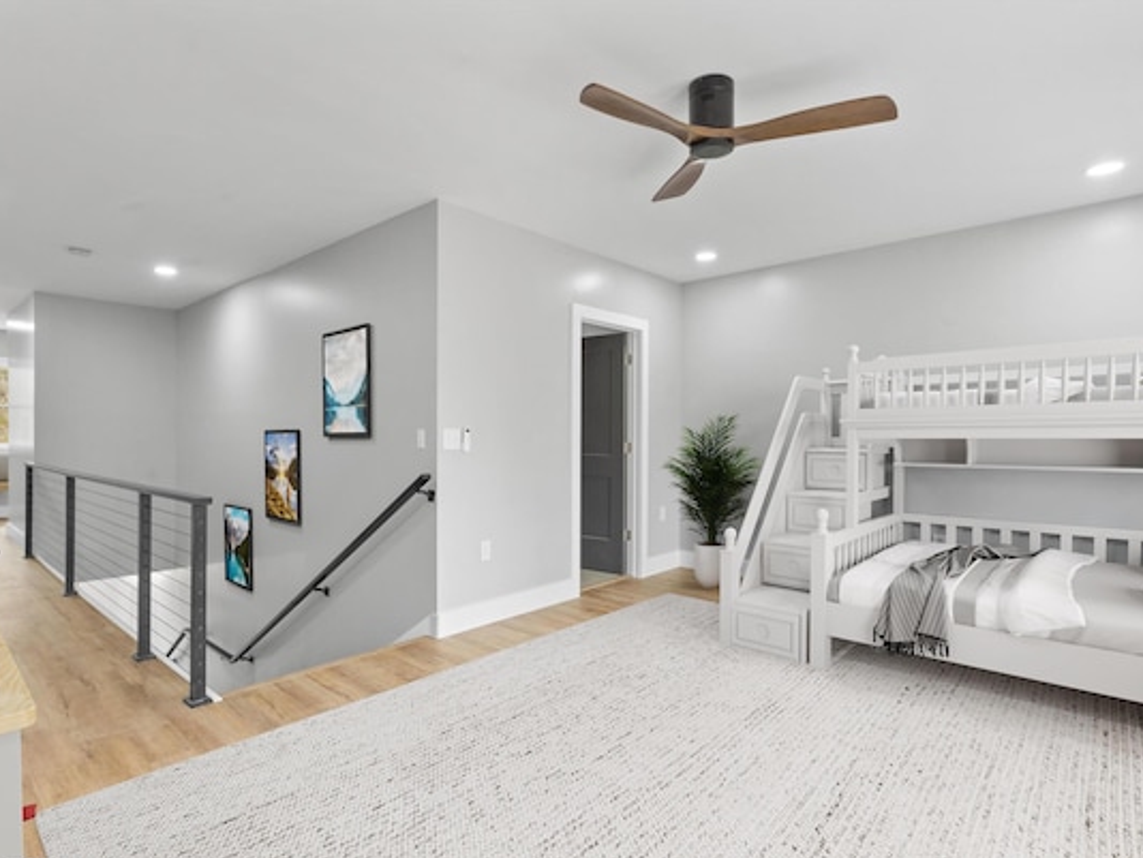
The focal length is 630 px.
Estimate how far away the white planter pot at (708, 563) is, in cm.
483.6
